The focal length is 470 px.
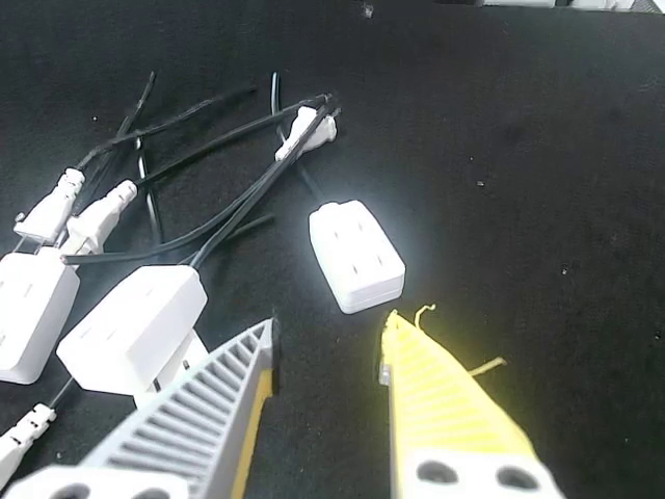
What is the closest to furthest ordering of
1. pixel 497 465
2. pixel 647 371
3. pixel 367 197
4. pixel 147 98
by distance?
pixel 497 465, pixel 647 371, pixel 367 197, pixel 147 98

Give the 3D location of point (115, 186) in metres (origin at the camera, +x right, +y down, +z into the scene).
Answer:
(-0.111, -0.031, 0.257)

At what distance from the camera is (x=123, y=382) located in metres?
0.160

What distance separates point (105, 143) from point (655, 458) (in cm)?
29.4

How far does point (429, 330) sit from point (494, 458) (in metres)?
0.137

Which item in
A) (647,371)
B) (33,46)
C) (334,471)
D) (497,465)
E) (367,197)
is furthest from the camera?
(33,46)

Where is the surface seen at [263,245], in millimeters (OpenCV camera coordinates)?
(-29, 1, 236)

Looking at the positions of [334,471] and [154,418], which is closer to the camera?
[154,418]

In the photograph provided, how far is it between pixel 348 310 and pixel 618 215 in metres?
0.160

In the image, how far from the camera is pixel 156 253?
0.223m

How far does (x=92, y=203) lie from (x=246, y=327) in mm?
113

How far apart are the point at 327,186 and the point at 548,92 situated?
173 mm

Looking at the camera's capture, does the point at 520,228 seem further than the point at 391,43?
No

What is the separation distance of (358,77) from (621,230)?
18.5cm

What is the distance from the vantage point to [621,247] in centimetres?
24.0

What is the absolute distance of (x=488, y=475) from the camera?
0.234ft

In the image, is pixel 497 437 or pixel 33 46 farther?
pixel 33 46

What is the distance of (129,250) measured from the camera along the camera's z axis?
23.3cm

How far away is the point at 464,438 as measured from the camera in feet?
0.268

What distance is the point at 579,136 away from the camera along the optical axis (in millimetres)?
291

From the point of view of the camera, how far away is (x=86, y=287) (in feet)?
0.723

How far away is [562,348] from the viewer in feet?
0.675

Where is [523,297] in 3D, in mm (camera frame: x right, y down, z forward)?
(94, 25, 221)
